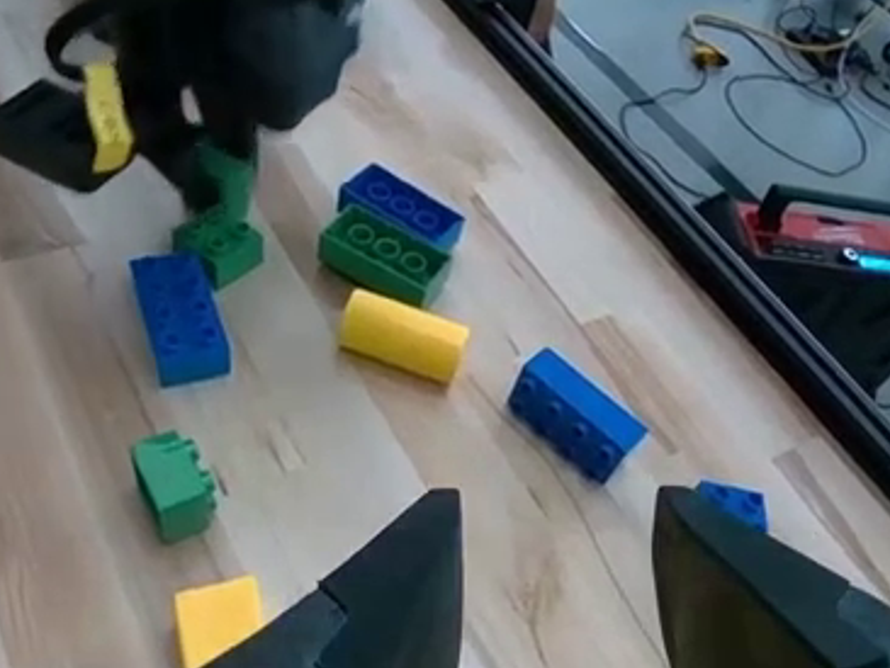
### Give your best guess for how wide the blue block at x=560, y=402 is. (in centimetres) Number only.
3.6

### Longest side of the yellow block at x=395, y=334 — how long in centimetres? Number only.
6.0

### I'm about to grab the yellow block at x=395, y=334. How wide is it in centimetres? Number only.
3.0

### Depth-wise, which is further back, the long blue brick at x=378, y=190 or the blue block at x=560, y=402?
long blue brick

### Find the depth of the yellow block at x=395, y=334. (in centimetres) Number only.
38.3

